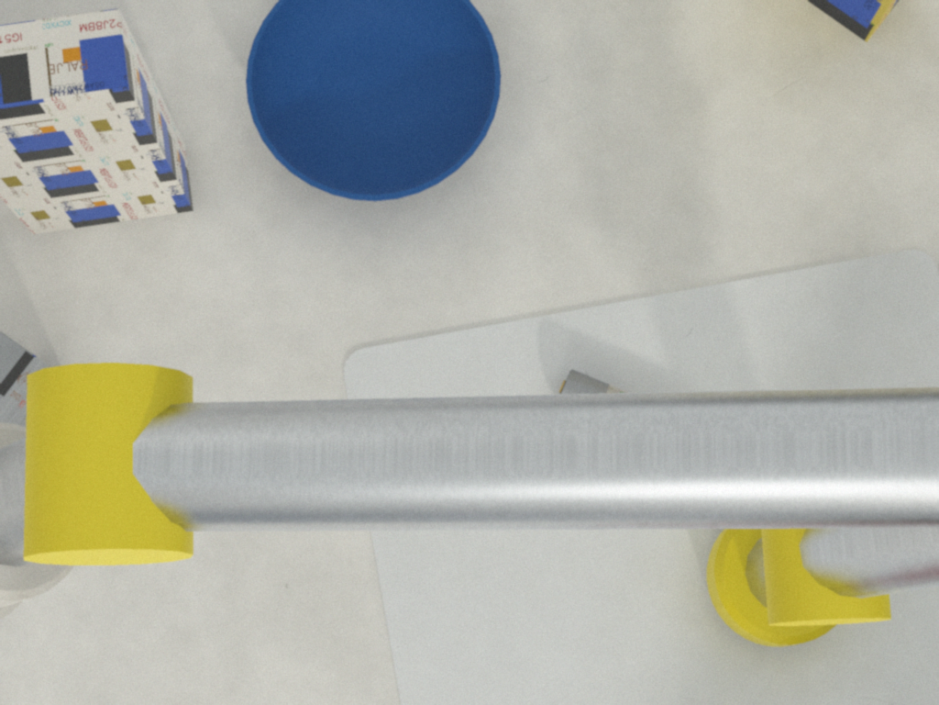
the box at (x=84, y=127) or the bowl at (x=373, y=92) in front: The box
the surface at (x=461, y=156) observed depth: 88 cm
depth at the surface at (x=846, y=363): 89 cm
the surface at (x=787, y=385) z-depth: 88 cm
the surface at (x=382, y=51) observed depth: 92 cm
